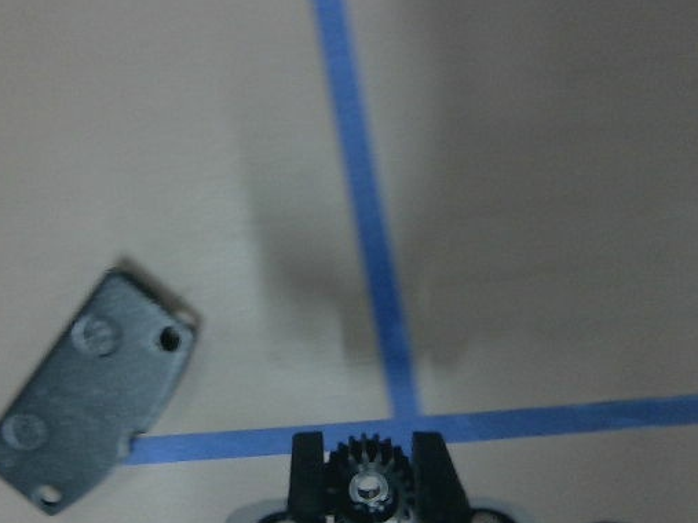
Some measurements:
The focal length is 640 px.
Could you tell me the width of the flat black plate? No need to be exact. Spell it out.
Answer: four centimetres
wondering how long the flat black plate is
No need to be exact. Spell it out.
Answer: nine centimetres
Checking: how far is the small black bearing gear from my camera right now? No need to be exact. Spell it out.
Answer: fifteen centimetres
